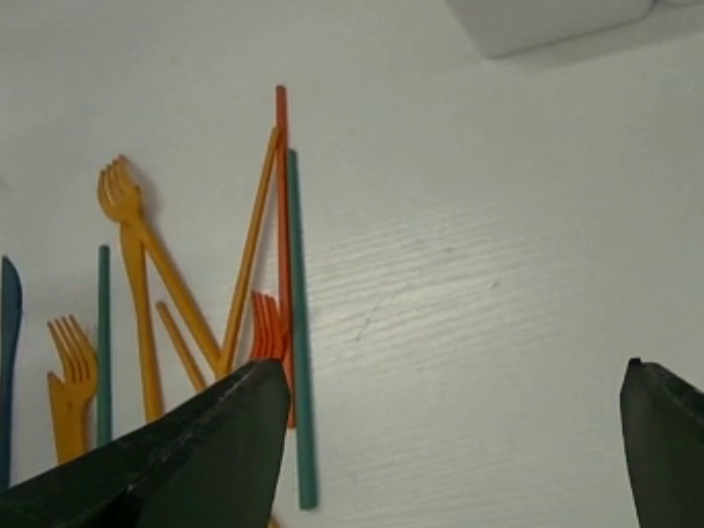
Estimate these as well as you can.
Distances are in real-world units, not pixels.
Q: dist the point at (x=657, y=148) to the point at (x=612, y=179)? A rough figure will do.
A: 25 millimeters
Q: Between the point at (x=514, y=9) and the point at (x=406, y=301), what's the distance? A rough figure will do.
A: 148 millimeters
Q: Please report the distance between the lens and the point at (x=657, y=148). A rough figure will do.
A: 363 millimeters
